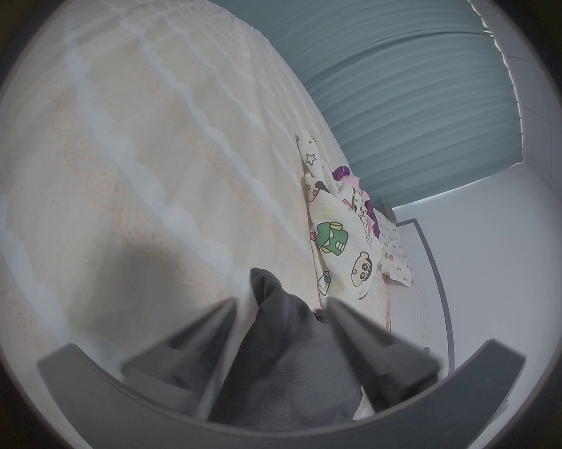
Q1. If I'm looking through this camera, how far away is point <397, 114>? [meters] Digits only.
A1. 0.941

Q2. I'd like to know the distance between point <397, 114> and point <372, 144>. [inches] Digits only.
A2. 14.6

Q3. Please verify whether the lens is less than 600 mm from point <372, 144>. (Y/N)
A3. N.

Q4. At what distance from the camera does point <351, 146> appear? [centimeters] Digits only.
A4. 129.9

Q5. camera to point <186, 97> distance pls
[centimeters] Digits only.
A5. 9.2

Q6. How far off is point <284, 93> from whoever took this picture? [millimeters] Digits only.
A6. 319

